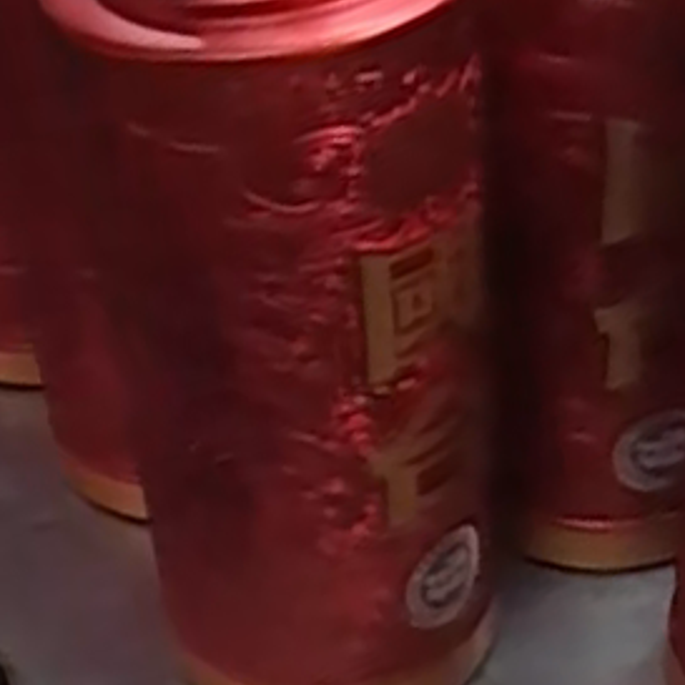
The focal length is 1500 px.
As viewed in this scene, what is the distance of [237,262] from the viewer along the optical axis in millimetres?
288

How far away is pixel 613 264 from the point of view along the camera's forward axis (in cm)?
34.8

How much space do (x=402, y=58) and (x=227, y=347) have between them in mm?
67

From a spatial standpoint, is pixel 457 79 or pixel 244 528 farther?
pixel 244 528

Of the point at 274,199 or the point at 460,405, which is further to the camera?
the point at 460,405

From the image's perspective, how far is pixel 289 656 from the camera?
345 mm

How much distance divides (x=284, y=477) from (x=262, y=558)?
0.084ft

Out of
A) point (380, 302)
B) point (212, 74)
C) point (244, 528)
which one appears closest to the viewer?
point (212, 74)

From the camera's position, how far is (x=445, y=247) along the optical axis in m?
0.300

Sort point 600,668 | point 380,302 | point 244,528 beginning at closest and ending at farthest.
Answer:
point 380,302, point 244,528, point 600,668

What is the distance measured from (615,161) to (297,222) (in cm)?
9.2

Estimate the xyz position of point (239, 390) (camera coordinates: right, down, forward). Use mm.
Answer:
(-21, 10, 308)

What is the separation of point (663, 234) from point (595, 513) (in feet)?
0.287

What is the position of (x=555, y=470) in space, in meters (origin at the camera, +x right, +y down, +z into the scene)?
(0.055, 0.033, 0.389)

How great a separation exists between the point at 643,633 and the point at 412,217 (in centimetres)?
14.6

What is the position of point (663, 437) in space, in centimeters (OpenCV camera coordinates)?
(8.0, 2.4, 37.8)

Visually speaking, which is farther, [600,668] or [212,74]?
[600,668]

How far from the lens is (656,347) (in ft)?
1.176

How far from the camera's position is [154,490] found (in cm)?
35.5

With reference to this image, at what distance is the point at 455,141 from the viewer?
0.296 meters

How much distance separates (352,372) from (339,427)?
1.2cm

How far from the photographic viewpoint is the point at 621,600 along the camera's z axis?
39.3cm

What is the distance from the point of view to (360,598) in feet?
1.089
